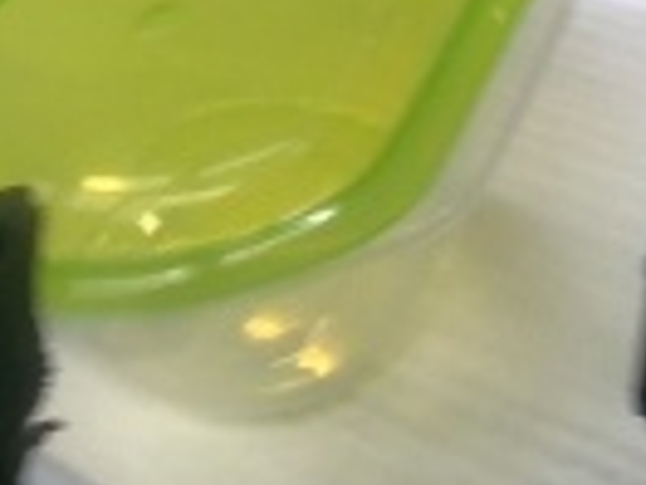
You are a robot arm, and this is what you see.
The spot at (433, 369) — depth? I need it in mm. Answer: 182 millimetres.
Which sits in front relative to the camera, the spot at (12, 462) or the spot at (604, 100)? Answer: The spot at (12, 462).
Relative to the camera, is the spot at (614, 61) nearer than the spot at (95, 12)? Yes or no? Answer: No.
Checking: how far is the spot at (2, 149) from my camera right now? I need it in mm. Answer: 177 millimetres.
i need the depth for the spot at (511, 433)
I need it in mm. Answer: 173 millimetres.
